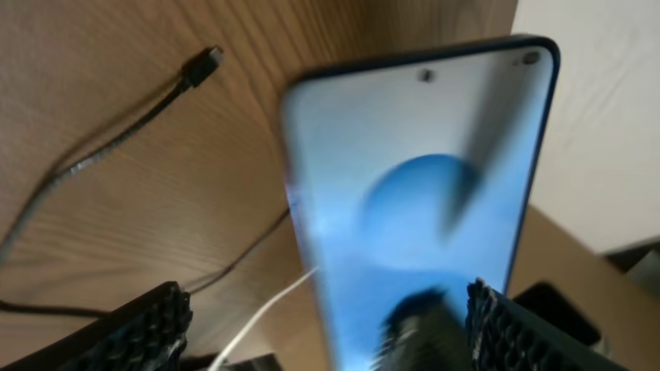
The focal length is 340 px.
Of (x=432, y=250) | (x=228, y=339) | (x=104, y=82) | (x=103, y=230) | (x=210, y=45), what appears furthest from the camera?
(x=228, y=339)

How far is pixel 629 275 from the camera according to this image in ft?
2.443

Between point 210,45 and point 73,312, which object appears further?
point 73,312

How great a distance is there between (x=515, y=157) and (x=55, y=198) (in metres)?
0.262

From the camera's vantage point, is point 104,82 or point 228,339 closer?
point 104,82

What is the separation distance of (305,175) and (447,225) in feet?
0.164

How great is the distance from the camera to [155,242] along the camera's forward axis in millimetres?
307

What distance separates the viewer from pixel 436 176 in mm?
97

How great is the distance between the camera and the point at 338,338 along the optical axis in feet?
0.409

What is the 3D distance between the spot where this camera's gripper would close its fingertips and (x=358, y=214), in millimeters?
27

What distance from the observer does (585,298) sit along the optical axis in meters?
0.751

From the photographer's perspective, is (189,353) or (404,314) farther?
(189,353)

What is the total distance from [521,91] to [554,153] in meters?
0.676

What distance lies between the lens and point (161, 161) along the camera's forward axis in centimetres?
24.9

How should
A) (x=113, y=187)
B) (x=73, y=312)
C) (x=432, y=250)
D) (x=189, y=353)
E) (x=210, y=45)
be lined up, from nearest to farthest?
(x=432, y=250) < (x=210, y=45) < (x=113, y=187) < (x=73, y=312) < (x=189, y=353)

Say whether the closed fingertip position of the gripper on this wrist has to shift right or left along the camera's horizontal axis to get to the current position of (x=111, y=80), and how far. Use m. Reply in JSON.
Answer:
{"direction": "left", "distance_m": 0.124}

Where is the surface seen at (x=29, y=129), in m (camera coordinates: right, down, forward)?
(-0.164, -0.031, 0.179)

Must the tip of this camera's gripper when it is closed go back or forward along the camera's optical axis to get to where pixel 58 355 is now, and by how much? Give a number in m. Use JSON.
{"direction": "back", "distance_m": 0.038}

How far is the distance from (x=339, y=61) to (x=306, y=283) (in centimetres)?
51.1

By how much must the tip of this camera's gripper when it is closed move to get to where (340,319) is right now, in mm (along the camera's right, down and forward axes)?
(4, 14, 24)

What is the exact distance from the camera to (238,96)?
0.832 feet

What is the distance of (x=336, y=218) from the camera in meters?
0.098

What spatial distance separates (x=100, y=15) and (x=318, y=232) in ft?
0.532

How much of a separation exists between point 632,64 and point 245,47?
44.5cm

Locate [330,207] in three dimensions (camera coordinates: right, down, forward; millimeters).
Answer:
(-1, 6, 95)

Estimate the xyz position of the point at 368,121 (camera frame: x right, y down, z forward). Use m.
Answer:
(0.009, -0.016, 0.084)

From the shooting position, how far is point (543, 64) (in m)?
0.085
